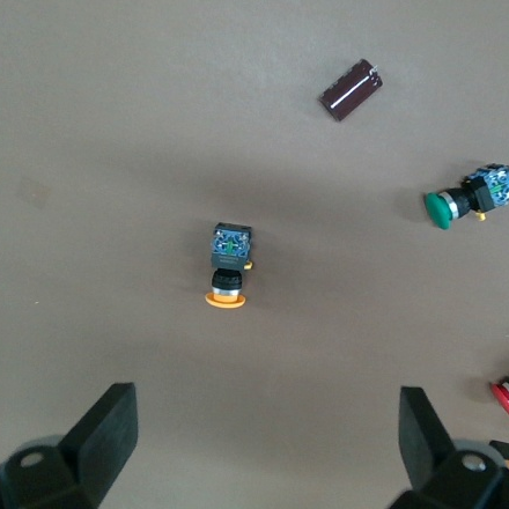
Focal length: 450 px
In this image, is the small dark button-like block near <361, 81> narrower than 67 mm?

Yes

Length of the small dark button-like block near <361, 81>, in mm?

55 mm

